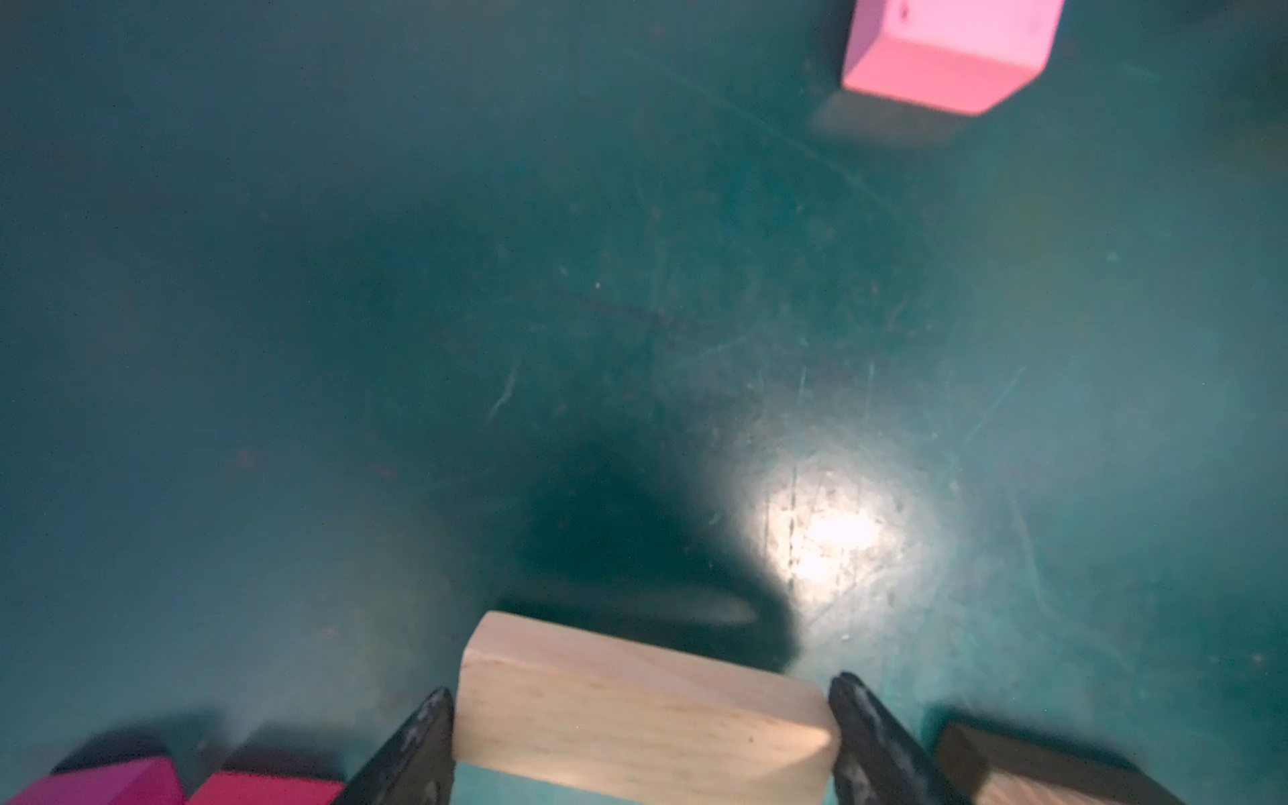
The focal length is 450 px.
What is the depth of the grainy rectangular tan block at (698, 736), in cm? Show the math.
Physical span: about 6.9 cm
Edge pixels: (459, 682), (831, 766)
Apparent span = sqrt((831 - 459)^2 + (766 - 682)^2) = 381 px
Depth = focal length * physical span / apparent span = 450 * 6.9 / 381 = 8.1 cm
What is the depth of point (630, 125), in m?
0.087
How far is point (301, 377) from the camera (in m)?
0.093
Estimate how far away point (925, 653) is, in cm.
10.8
